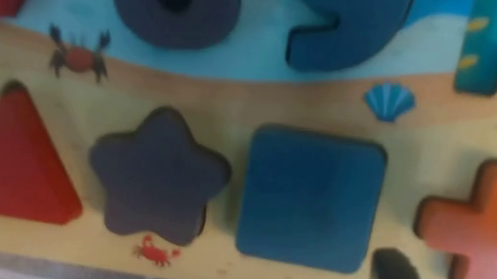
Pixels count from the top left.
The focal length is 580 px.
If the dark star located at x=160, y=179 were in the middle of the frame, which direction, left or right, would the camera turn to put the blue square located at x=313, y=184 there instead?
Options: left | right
right
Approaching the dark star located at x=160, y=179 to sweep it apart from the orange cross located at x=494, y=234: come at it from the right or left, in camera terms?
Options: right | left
right
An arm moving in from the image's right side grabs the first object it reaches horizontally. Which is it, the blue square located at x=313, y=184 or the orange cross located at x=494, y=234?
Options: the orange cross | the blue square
the orange cross
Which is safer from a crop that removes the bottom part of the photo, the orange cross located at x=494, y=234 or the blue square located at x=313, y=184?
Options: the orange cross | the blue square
the blue square
